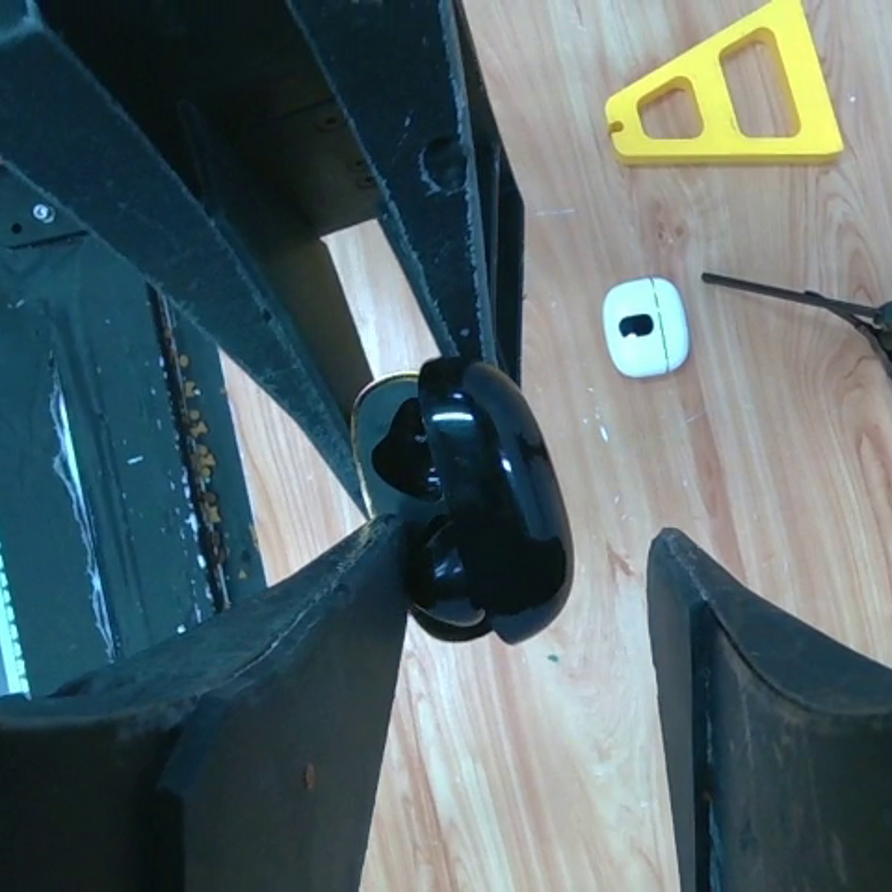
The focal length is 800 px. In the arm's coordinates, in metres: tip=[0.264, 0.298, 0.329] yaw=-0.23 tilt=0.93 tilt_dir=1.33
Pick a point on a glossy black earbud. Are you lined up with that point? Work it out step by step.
Glossy black earbud: at (448, 445)
Where the gripper would land if it went straight down: (526, 537)
Error right in the picture ≈ -0.013 m
Error up in the picture ≈ 0.017 m
Picture right, in the arm's axes = (cos(yaw), sin(yaw)) = (cos(-0.23), sin(-0.23)) = (0.974, -0.228)
Picture up, in the arm's axes = (-sin(yaw), cos(yaw)) = (0.228, 0.974)
Move = error right × picture right + error up × picture up = -0.013 × (0.974, -0.228) + 0.017 × (0.228, 0.974) = (-0.009, 0.020) m
Goal = tip + move = (0.264, 0.298) + (-0.009, 0.020) = (0.255, 0.318) m
Length of the move = √((-0.009)² + 0.020²) = 0.022 m
Lined up (within 0.02 m)? 0.022 ≥ 0.02, so no
